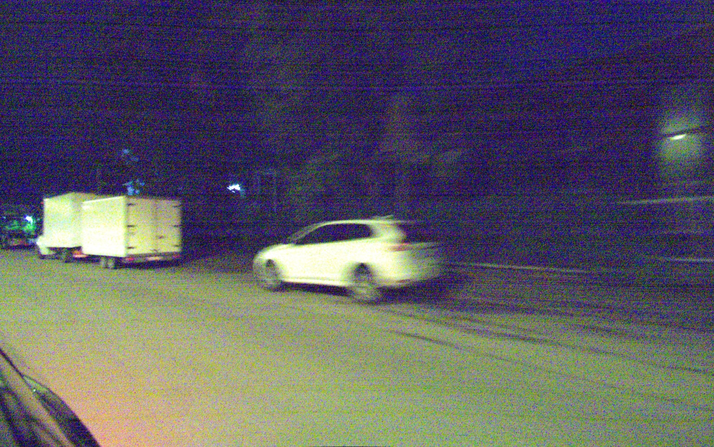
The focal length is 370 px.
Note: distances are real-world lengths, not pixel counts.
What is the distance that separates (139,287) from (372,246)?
22.7 ft

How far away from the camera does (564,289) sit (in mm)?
7552

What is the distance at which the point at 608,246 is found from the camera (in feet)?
27.0

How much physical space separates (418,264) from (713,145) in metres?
11.7

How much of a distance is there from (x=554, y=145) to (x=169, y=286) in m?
15.0

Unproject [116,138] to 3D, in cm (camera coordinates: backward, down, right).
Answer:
(-2269, -497, -1438)

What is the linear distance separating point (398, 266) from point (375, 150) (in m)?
7.34

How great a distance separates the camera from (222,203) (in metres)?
20.6

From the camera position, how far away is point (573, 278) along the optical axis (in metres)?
8.79

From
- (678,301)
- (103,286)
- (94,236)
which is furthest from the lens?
(94,236)

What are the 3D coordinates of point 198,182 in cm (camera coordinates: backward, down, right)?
(-1819, -190, -753)

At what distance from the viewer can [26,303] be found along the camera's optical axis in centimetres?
801

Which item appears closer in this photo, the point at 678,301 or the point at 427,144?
the point at 678,301

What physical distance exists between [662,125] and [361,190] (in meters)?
10.6

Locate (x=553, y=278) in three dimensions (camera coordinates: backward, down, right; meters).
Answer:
(-8.77, 1.30, 4.78)

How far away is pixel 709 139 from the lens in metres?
11.9

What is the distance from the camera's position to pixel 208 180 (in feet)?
60.9

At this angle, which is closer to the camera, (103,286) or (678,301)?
(678,301)

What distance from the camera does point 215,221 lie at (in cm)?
1885

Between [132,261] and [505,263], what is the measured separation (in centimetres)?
1287

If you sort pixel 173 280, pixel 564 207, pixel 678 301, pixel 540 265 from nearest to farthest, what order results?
1. pixel 678 301
2. pixel 564 207
3. pixel 540 265
4. pixel 173 280

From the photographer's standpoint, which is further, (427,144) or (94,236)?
(94,236)

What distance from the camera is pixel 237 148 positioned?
70.0 ft
